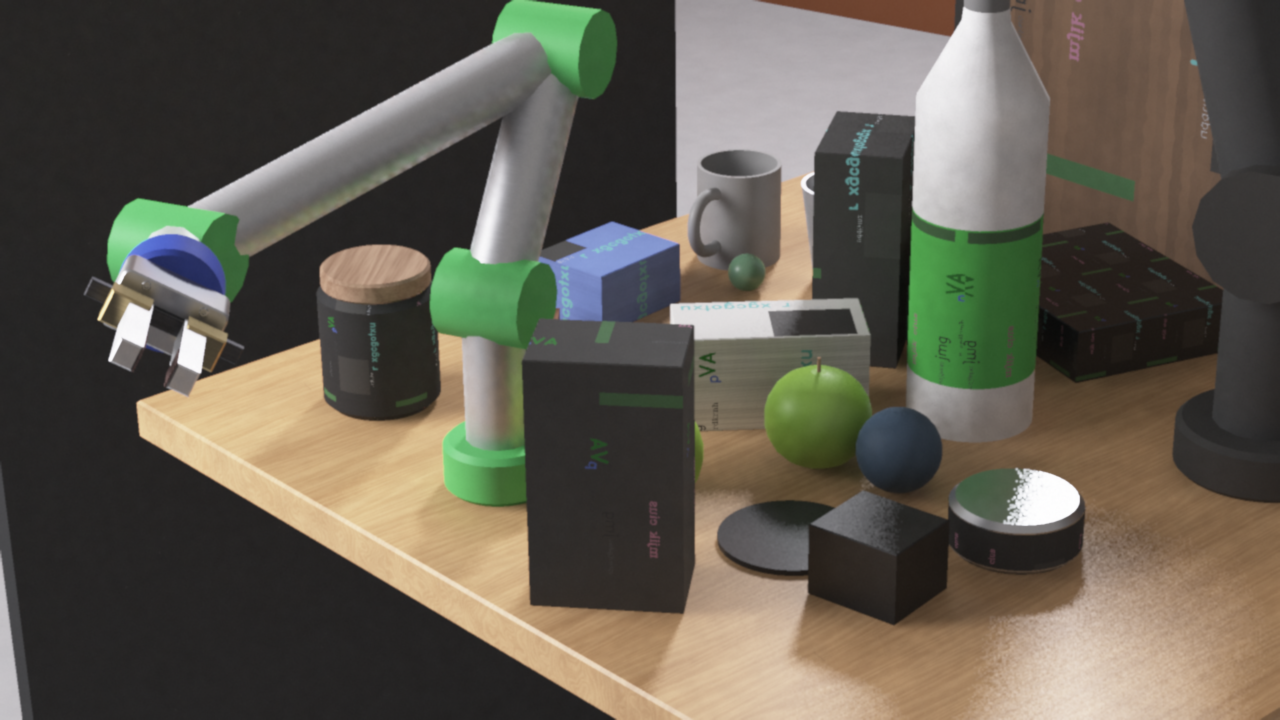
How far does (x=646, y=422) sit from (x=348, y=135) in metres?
0.267

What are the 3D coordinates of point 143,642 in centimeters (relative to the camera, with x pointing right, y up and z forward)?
(-41.9, -23.8, 217.5)

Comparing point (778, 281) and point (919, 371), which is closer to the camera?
point (919, 371)

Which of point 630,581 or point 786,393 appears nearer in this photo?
point 630,581

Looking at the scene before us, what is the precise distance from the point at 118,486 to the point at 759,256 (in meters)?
0.557

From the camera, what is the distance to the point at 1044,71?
2.278 m

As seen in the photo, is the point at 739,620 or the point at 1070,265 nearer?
the point at 739,620

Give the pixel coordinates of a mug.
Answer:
[736,207]

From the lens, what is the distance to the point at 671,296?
6.507ft

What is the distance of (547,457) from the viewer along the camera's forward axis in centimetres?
152.2

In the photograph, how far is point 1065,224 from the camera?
2311 millimetres

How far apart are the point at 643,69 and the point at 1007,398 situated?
2.371ft

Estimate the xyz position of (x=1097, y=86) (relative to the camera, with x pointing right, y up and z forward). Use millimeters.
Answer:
(397, 237, 2238)

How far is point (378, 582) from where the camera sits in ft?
7.669

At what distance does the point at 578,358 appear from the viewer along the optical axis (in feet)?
4.918

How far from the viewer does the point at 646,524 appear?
5.026ft

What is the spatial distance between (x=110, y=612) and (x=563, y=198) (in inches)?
21.83

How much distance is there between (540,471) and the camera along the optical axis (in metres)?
1.526
